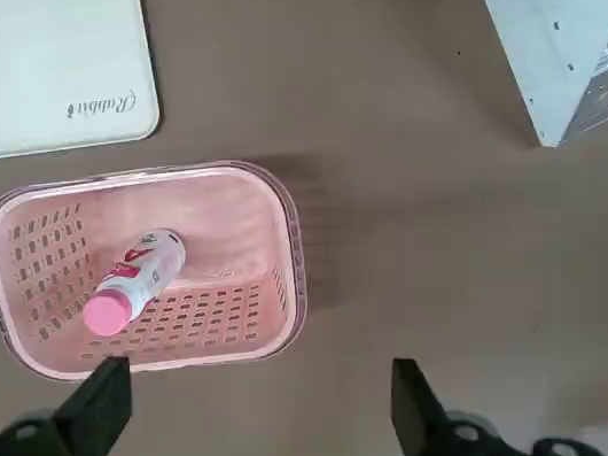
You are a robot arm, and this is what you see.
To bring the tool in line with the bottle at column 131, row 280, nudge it left.
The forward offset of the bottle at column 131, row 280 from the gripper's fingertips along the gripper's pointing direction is 26.4 cm.
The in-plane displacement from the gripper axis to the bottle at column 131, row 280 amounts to 14.6 cm left and 4.2 cm down.
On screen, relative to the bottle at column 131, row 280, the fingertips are lower.
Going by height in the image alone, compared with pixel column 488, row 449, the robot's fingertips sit higher.
